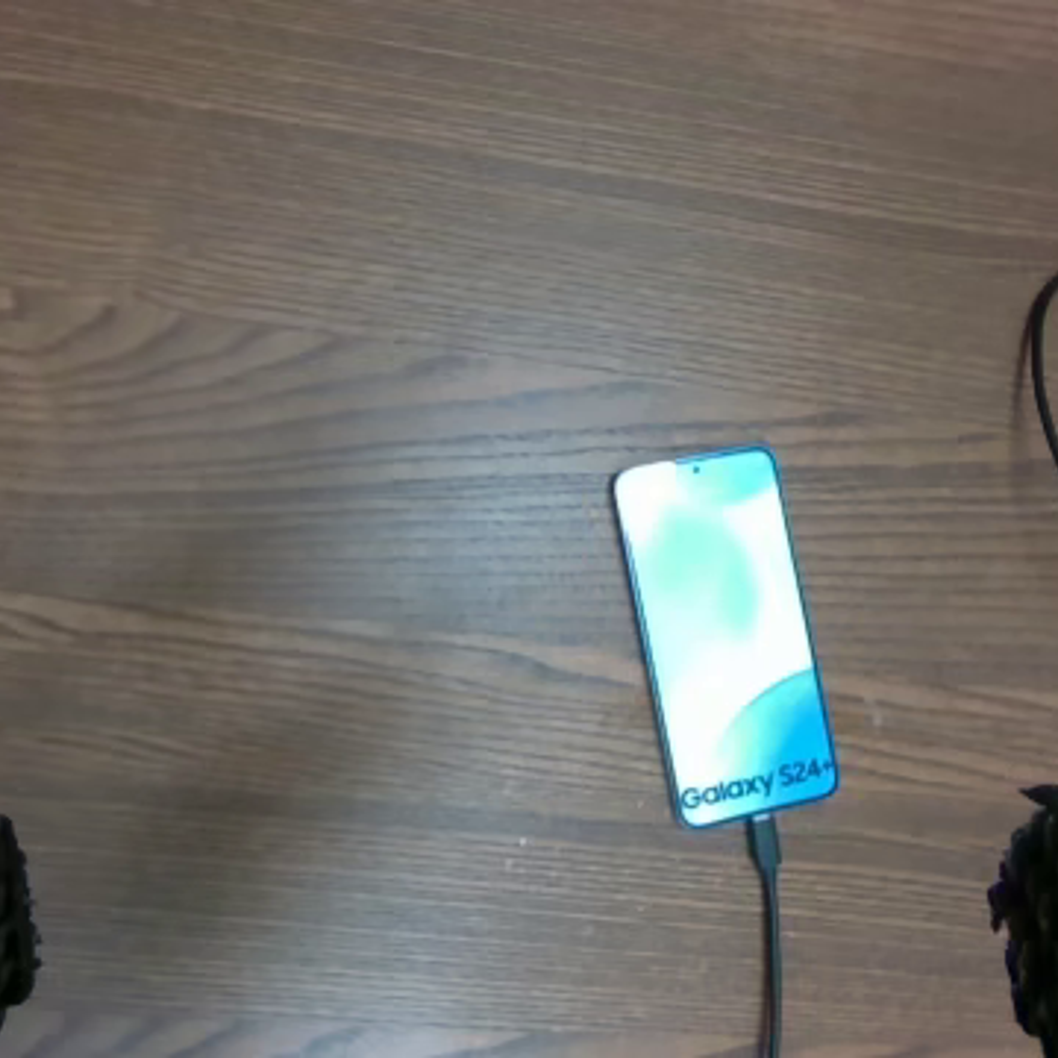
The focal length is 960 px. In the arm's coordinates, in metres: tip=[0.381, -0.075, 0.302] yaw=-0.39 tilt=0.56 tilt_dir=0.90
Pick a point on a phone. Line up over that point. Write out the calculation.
Phone: at (739, 695)
Where the gripper would land: (355, 671)
Offset right in the image ≈ 0.164 m
Offset up in the image ≈ -0.010 m
Image right, in the arm's axes = (cos(yaw), sin(yaw)) = (cos(-0.39), sin(-0.39)) = (0.925, -0.380)
Image up, in the arm's axes = (-sin(yaw), cos(yaw)) = (0.380, 0.925)
Move = offset right × image right + offset up × image up = 0.164 × (0.925, -0.380) + (-0.010) × (0.380, 0.925) = (0.148, -0.072) m
New position = tip + move = (0.381, -0.075) + (0.148, -0.072) = (0.529, -0.147) m
Distance to move = √(0.148² + (-0.072)²) = 0.165 m
Lined up already (within 0.02 m)? 0.165 ≥ 0.02, so no
